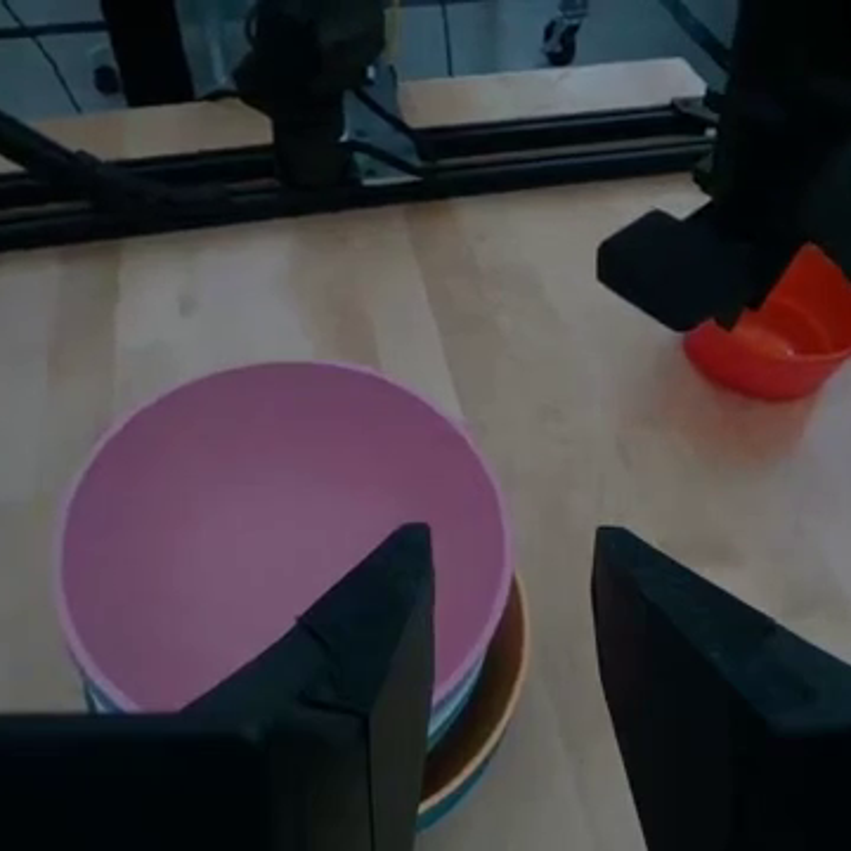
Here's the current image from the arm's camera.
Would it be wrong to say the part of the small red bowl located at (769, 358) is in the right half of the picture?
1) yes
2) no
2
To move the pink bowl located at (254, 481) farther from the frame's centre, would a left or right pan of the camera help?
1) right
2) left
1
